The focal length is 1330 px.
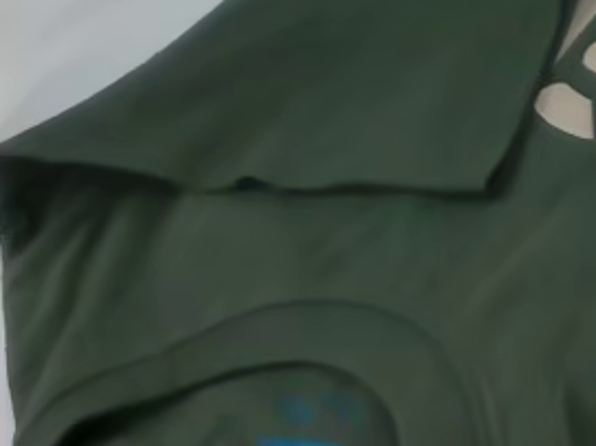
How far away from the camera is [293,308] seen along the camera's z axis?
40.1 centimetres

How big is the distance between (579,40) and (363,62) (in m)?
0.083

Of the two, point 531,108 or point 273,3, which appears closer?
point 531,108

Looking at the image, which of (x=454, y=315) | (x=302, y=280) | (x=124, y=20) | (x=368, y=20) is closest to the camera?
(x=454, y=315)

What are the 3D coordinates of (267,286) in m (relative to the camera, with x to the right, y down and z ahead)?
(-0.009, 0.020, 0.416)

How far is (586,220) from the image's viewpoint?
0.351m

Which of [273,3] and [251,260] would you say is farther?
[273,3]

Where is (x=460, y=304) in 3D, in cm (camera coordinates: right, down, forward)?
(4.4, 2.2, 35.8)

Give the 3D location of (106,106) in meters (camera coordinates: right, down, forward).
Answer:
(-0.071, -0.044, 0.512)

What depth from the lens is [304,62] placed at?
0.481 meters

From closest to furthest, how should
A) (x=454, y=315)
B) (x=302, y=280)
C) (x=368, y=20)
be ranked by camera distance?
(x=454, y=315), (x=302, y=280), (x=368, y=20)

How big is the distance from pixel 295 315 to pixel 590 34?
0.412 feet

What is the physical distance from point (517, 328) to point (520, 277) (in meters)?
0.018

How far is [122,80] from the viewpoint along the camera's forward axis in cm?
52.4

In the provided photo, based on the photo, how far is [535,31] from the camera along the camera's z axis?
1.353 ft

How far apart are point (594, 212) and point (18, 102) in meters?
0.358

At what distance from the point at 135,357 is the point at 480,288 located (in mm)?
123

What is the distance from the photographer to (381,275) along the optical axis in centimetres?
38.7

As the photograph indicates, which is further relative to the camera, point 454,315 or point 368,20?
point 368,20

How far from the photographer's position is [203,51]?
0.513 metres

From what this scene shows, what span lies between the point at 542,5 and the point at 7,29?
1.223 ft

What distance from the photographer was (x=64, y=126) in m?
0.511

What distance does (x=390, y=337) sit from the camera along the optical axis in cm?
36.7
